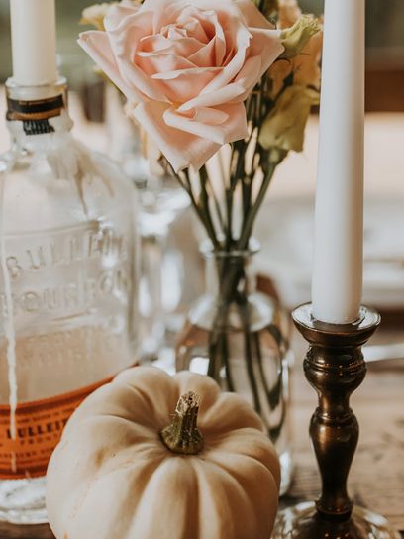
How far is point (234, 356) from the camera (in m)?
0.78
